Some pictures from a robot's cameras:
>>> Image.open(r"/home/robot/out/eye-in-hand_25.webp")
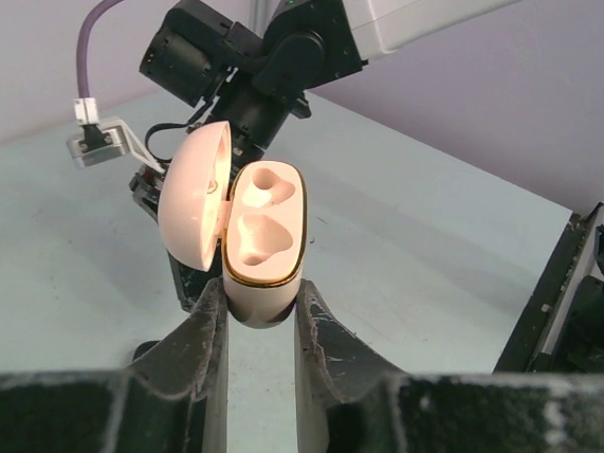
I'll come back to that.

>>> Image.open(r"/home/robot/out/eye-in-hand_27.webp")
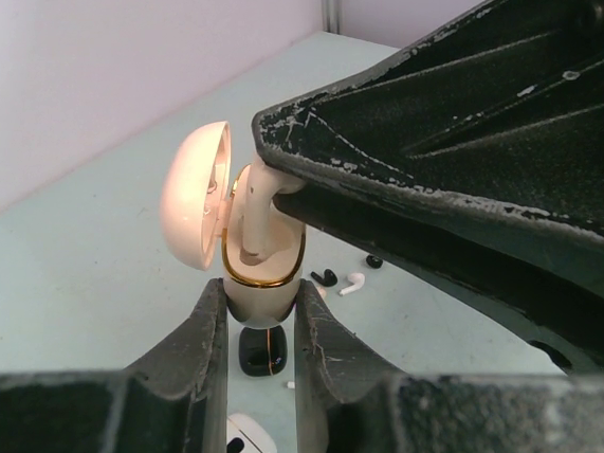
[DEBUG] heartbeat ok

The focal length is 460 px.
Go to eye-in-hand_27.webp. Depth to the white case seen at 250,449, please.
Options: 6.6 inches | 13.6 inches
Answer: 13.6 inches
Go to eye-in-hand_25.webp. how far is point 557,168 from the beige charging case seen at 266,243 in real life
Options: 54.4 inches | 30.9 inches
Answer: 30.9 inches
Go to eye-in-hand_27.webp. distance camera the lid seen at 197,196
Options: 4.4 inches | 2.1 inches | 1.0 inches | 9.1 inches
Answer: 4.4 inches
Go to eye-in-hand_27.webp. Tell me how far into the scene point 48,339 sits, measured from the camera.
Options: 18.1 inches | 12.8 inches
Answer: 18.1 inches
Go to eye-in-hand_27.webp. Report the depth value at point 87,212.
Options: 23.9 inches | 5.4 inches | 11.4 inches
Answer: 23.9 inches
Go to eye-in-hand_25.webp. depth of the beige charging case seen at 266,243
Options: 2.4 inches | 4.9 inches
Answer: 4.9 inches
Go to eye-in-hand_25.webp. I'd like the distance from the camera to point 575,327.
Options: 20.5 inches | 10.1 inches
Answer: 20.5 inches
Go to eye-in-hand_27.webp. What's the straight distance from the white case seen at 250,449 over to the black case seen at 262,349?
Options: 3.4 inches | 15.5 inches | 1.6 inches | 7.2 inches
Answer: 3.4 inches
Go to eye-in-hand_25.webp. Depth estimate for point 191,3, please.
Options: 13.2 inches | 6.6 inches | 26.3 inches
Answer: 13.2 inches
